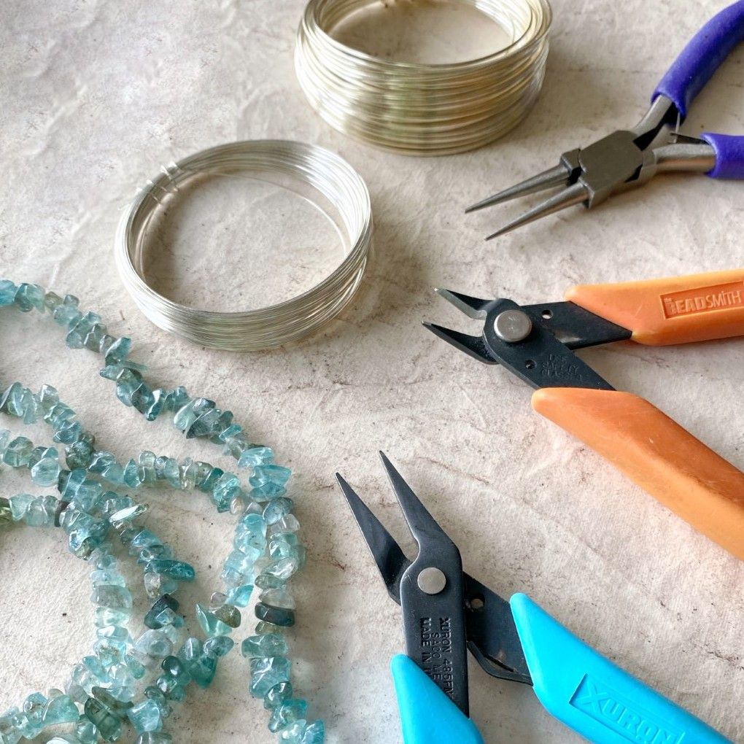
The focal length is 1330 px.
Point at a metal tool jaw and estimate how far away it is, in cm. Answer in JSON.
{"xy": [439, 597], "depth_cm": 26.7}
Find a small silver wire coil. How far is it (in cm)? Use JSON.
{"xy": [271, 316], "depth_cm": 30.4}
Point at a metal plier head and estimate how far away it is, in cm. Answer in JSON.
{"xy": [532, 339], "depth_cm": 29.6}
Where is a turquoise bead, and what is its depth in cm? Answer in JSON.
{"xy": [171, 569], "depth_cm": 28.2}
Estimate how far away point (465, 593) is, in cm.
27.1
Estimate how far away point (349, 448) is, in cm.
29.8
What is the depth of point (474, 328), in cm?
31.2
